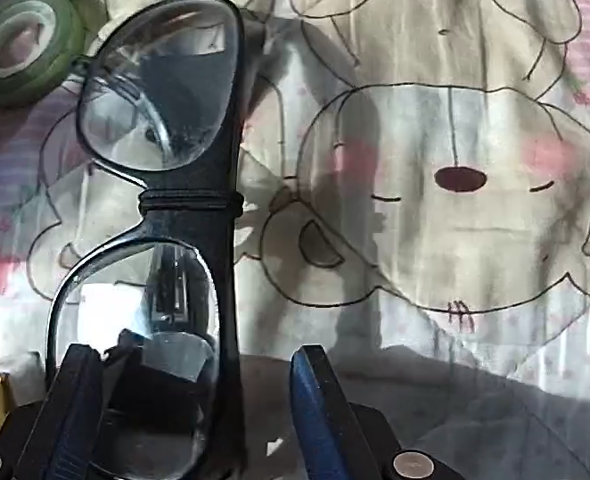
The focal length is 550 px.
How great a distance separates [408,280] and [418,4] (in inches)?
3.43

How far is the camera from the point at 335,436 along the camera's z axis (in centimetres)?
9.1

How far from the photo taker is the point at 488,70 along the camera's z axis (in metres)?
0.15

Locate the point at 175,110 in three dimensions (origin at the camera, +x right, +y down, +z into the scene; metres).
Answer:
(-0.033, -0.037, 0.149)

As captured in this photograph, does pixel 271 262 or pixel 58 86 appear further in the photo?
pixel 58 86

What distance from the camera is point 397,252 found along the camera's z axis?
0.14 meters

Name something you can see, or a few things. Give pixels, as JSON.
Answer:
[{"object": "black glasses", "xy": [161, 161]}]

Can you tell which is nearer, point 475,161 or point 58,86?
point 475,161

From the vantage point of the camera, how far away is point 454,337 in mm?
136

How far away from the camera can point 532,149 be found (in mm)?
146

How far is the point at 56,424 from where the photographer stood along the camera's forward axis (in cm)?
8.4

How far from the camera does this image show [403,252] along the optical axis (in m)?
0.14

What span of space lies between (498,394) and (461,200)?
52mm

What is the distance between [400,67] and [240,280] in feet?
0.26

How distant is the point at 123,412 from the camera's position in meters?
0.12

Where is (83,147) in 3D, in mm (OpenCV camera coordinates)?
(-63, -28, 154)

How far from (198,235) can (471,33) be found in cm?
10.5

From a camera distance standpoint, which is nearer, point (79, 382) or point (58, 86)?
point (79, 382)
